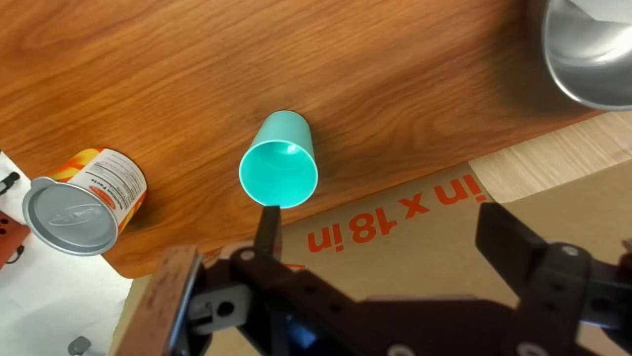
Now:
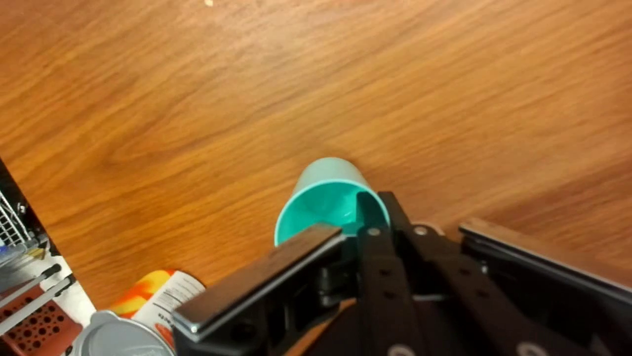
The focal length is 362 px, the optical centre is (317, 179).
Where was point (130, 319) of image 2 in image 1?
[67, 183]
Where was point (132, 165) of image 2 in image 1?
[45, 52]
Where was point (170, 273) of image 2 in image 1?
[99, 150]
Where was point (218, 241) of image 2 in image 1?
[139, 122]
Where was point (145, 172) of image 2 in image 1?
[59, 59]
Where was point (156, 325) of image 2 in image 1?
[90, 187]
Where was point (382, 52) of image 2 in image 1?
out of view
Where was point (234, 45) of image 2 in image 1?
out of view
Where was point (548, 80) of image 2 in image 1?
out of view
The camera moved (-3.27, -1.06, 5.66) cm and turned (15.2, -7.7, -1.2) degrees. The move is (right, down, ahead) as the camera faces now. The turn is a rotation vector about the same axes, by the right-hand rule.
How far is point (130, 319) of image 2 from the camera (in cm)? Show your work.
Match in image 1: (67, 183)
Lens distortion: small
Without the rotation = (67, 183) rotated by (-15.2, 7.7, 1.2) degrees = (125, 273)
Parallax in y = 273 - 319 = -46 px
Pixels from centre = 273 - 179 = 94 px
Depth = (focal length · move down - pixels from centre · move ahead) / parallax = (362 · (-1.06) - 94 · 5.66) / (-46) = (-383.72 - 532.04) / (-46) = -915.76 / (-46) = 19.9 cm
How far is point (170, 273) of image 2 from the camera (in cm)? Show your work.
Match in image 1: (99, 150)
Lens distortion: small
Without the rotation = (99, 150) rotated by (-15.2, 7.7, 1.2) degrees = (158, 242)
Parallax in y = 242 - 273 = -31 px
Pixels from centre = 242 - 179 = 63 px
Depth = (focal length · move down - pixels from centre · move ahead) / parallax = (362 · (-1.06) - 63 · 5.66) / (-31) = (-383.72 - 356.58) / (-31) = -740.3 / (-31) = 23.9 cm
